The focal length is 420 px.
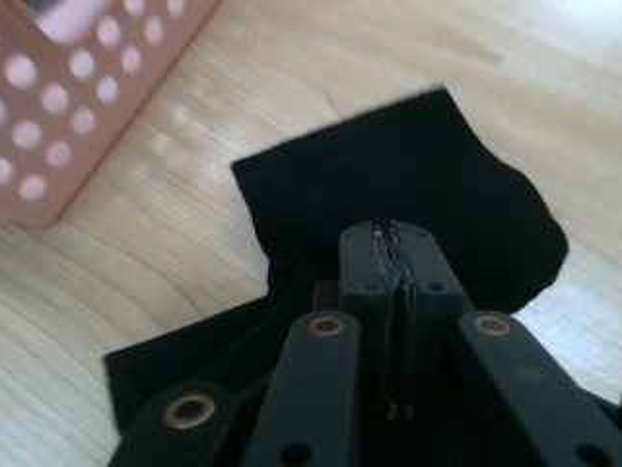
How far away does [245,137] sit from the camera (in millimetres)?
180

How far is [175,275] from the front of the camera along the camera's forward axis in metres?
0.170

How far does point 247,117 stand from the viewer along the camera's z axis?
0.182m

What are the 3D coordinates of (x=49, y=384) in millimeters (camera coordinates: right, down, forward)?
(-98, 57, 167)

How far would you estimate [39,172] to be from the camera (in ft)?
0.524

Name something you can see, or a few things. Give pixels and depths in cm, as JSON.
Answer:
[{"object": "perforated basket wall", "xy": [20, 107], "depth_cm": 14.0}, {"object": "black cloth", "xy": [401, 164], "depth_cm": 16.1}]

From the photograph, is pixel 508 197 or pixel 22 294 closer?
pixel 508 197

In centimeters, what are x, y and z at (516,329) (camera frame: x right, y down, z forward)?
(3.4, 1.6, 6.7)

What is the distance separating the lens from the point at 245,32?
7.58 inches

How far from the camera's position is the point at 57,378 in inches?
6.59

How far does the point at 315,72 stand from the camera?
0.600 ft

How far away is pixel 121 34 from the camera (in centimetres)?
15.9

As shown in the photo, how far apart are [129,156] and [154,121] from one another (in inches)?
0.73

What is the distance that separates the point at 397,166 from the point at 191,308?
3.79 inches

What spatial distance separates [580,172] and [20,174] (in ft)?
0.675

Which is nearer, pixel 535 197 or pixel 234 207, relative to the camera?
pixel 535 197

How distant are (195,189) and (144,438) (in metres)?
0.134
